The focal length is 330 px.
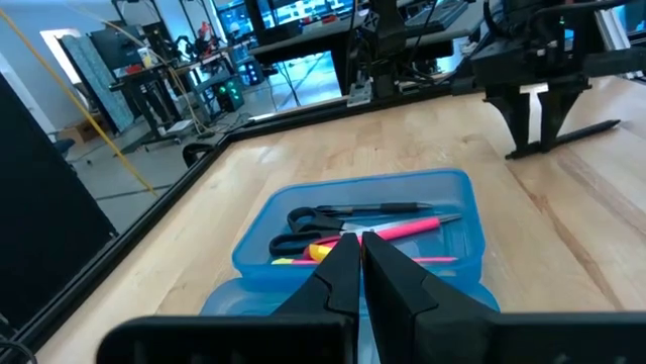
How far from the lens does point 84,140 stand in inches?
201.00

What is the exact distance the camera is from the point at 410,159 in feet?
1.508

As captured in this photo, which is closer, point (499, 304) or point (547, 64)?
point (499, 304)

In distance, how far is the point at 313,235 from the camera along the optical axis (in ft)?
1.124

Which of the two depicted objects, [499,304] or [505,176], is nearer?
[499,304]

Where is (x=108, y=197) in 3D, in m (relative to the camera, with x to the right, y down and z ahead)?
(-2.152, 0.115, 3.216)

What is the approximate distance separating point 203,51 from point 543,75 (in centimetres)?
470.8

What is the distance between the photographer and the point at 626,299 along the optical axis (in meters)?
0.213

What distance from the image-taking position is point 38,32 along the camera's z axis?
4.074 m

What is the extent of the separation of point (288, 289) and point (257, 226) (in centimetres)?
9.1

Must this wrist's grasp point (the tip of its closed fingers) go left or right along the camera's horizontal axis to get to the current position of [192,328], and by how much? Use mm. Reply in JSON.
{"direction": "left", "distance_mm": 25}

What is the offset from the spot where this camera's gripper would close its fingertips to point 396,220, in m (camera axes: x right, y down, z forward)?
(0.064, 0.018, 0.234)

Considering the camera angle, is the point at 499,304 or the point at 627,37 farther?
the point at 627,37

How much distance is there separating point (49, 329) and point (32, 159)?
2125 mm

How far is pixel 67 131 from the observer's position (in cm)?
483.9

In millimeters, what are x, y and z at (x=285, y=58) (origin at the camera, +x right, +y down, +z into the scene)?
(-144, -454, 1162)

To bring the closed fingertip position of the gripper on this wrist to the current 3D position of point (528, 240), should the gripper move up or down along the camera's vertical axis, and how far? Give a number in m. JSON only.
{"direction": "down", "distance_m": 0.027}

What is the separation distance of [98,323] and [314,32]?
0.992 metres

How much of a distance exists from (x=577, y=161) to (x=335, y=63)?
2.815 ft

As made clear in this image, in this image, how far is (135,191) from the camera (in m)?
3.145

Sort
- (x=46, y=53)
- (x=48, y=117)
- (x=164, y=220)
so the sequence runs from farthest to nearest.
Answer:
1. (x=48, y=117)
2. (x=46, y=53)
3. (x=164, y=220)

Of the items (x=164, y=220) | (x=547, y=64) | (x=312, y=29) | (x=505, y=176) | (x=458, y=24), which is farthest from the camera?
(x=312, y=29)

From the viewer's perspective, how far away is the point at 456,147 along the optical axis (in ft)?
1.493

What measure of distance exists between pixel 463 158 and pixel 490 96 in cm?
9.2

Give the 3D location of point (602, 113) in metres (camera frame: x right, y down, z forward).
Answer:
(0.362, -0.095, 0.424)

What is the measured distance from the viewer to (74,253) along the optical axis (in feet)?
6.619

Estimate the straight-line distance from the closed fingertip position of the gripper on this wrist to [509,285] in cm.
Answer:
19.5
